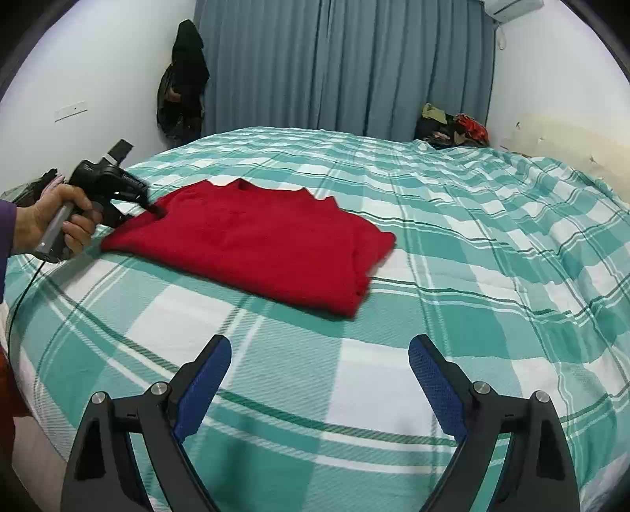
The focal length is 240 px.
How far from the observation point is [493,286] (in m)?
0.27

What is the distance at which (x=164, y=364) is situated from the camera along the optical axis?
5.50 inches

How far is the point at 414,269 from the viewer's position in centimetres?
28.7

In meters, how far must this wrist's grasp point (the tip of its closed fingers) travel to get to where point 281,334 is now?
0.07

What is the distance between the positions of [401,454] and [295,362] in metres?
0.10

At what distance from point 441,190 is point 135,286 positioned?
27.49 inches

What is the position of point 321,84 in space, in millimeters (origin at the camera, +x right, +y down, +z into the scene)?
(20, -1753, 1794)

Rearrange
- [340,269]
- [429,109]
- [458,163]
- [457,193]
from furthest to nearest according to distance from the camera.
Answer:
1. [429,109]
2. [458,163]
3. [457,193]
4. [340,269]

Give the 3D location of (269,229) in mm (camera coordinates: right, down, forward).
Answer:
(-65, -55, 315)

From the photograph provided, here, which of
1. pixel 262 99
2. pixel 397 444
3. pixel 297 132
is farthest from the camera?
pixel 262 99

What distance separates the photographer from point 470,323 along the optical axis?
210 millimetres

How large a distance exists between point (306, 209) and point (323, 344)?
0.805 ft

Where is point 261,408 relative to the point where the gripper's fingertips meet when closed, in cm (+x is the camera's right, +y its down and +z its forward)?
(-3.7, 5.0, 0.3)

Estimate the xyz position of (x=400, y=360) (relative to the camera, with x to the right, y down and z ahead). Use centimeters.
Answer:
(6.5, 7.1, 17.5)

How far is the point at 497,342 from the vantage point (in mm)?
189

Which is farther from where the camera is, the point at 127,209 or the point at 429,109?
the point at 429,109

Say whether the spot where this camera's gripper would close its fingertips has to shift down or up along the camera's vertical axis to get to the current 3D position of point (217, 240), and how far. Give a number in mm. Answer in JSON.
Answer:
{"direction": "up", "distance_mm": 72}

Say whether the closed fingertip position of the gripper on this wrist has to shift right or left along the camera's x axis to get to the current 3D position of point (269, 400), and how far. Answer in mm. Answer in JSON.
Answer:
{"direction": "left", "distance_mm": 33}

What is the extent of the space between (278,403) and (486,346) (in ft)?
0.64

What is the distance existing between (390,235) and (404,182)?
0.35 m

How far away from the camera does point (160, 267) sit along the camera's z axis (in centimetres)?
22.7

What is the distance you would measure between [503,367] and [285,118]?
2548 mm

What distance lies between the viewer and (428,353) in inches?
3.68

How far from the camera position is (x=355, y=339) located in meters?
0.19

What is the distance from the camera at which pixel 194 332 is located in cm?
16.8

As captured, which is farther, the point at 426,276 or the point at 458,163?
the point at 458,163

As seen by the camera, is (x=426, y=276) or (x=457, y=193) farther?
(x=457, y=193)
